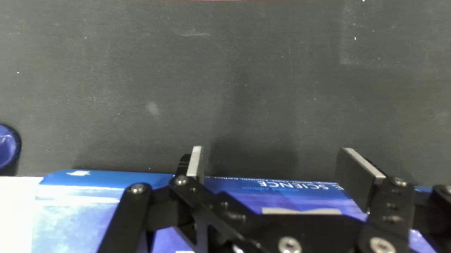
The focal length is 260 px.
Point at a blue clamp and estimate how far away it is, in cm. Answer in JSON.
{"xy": [7, 146], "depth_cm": 16.7}
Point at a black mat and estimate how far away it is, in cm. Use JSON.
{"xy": [246, 88], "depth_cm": 18.7}
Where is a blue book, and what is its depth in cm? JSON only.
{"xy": [289, 201], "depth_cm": 15.5}
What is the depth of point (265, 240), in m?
0.073
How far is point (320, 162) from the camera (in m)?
0.193
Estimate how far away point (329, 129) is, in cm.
19.2
